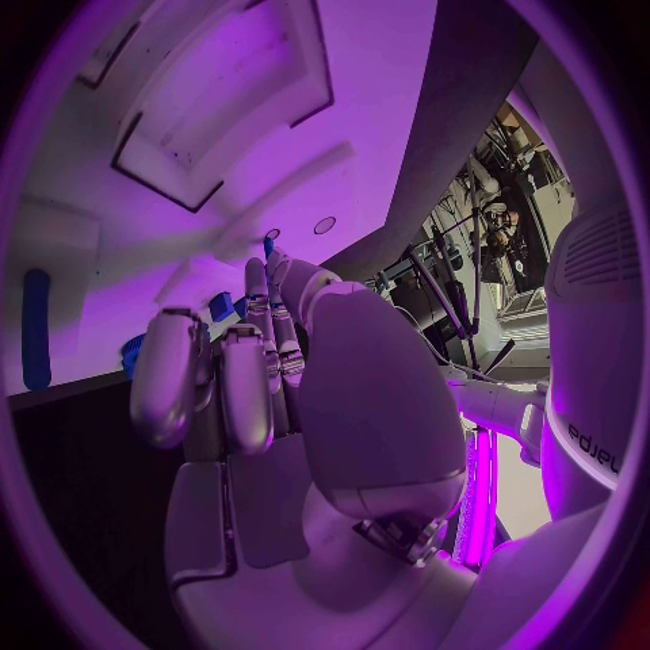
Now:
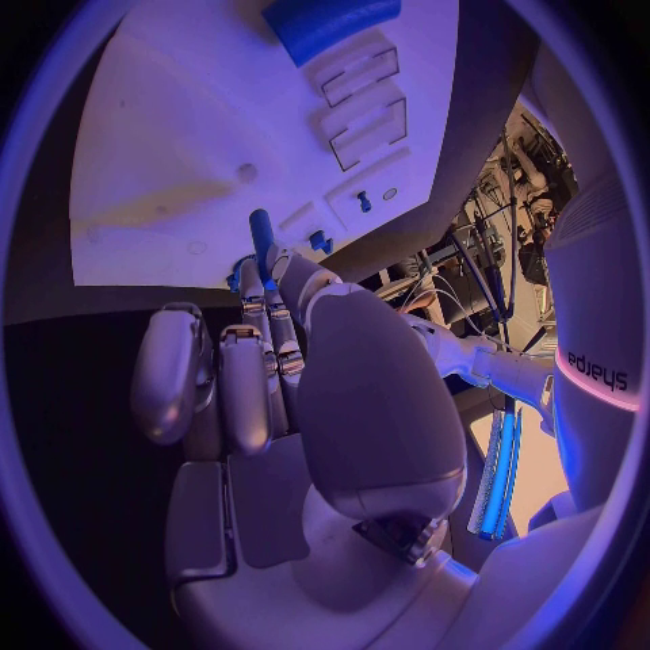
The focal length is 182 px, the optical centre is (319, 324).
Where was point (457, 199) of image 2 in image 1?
[418, 219]
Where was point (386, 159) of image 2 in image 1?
[310, 171]
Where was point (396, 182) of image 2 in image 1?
[335, 209]
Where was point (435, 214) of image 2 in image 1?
[392, 237]
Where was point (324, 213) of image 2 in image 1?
[222, 270]
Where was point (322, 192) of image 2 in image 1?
[205, 245]
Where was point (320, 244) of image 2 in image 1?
[226, 312]
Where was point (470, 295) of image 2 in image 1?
[428, 307]
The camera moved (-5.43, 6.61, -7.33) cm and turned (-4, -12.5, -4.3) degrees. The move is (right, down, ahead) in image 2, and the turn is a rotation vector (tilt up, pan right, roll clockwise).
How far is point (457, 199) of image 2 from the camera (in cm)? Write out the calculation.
In image 1: (418, 219)
Lens distortion: too large to triangulate
Estimated depth ≈ 30.9 cm
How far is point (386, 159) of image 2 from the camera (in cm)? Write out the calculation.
In image 1: (310, 171)
Lens distortion: too large to triangulate
Estimated depth ≈ 16.4 cm
